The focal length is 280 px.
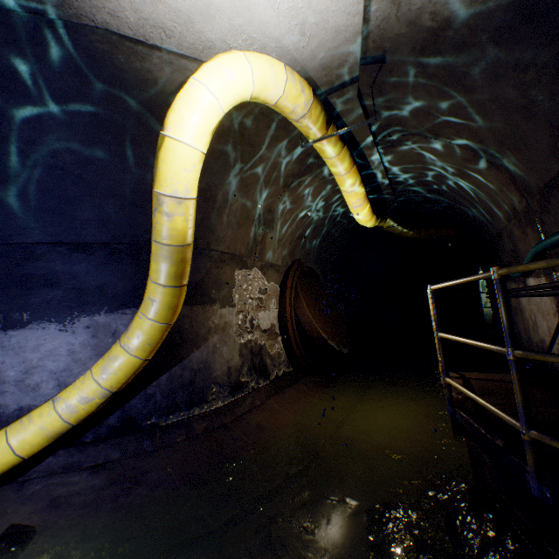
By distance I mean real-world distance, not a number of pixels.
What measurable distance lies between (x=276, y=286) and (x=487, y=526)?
4977 mm

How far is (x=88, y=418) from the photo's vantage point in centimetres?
350

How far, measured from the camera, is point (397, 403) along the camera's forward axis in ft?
19.2

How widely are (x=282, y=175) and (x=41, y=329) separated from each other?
4248 millimetres

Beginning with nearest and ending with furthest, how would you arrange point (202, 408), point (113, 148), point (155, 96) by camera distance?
point (155, 96), point (113, 148), point (202, 408)

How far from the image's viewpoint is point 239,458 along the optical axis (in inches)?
147

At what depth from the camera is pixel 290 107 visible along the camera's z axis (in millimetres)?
3213

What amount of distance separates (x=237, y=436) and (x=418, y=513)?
8.11 feet

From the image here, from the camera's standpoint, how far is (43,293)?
3.54m

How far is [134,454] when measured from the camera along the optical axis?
3.53 m

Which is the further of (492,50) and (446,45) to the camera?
(446,45)

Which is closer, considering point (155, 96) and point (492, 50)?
point (492, 50)

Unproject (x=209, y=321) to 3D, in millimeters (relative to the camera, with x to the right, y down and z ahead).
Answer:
(-1137, 685, 4520)

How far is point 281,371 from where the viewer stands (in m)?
6.30

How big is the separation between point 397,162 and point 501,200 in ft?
6.18

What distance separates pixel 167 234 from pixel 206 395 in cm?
270

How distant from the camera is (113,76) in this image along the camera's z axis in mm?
2949

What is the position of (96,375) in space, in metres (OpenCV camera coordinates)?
(-2.03, 1.06, 3.11)

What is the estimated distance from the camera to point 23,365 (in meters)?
3.40

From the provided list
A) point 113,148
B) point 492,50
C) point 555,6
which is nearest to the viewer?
point 555,6

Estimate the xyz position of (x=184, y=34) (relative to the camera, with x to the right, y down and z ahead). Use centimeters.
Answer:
(-89, -230, 262)

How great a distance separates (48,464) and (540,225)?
21.9ft

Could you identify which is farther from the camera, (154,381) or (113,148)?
(154,381)
